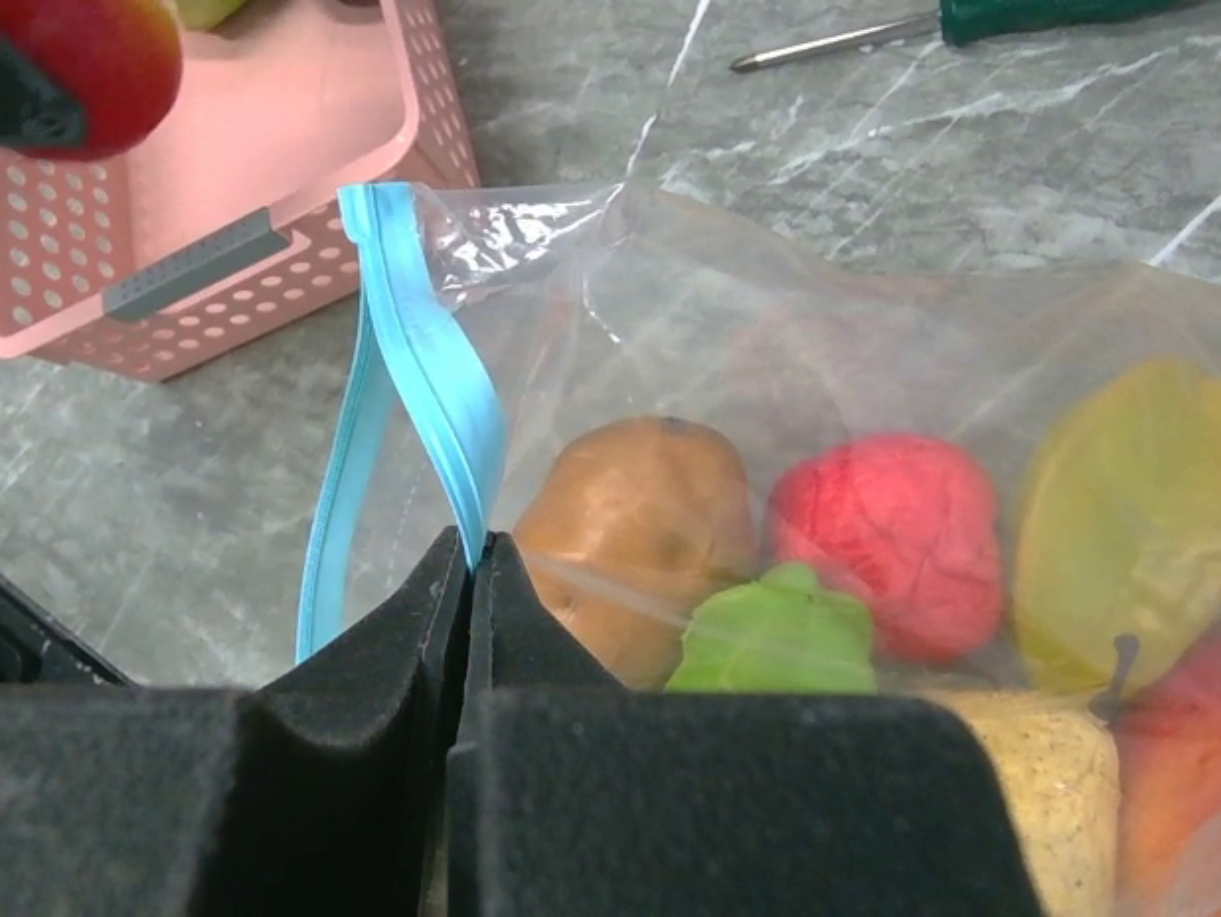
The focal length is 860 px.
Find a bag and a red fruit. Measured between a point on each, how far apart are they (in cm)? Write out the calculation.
Bag: pixel (951, 491), depth ≈ 23.5 cm
Red fruit: pixel (880, 510), depth ≈ 23.5 cm
Gap in the image plane ≈ 2.1 cm
Depth gap = 23.5 - 23.5 = 0.0 cm
Total distance = √(gap in the image plane² + depth gap²) = √(2.1² + 0.0²) = 2.1 cm
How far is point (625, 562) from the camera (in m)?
0.237
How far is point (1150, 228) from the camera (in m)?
0.268
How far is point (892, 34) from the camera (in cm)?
31.3
